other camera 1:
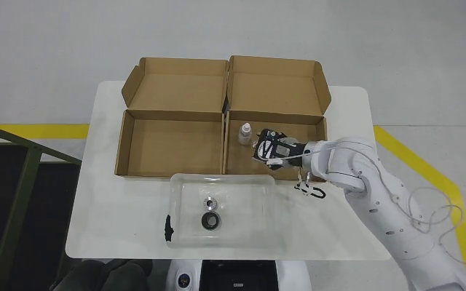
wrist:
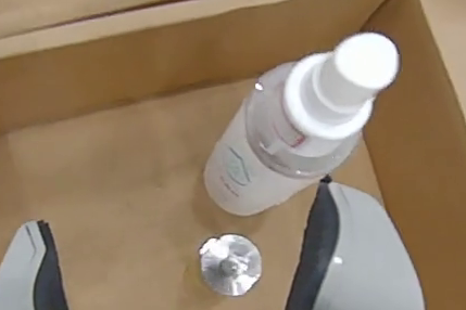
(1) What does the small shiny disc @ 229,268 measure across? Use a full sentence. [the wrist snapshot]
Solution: Edge to edge, the small shiny disc @ 229,268 spans 2.9 cm.
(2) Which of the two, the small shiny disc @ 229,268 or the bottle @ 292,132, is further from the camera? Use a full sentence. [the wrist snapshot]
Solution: Checking the small shiny disc @ 229,268 against the bottle @ 292,132, the farther from the camera turns out to be the small shiny disc.
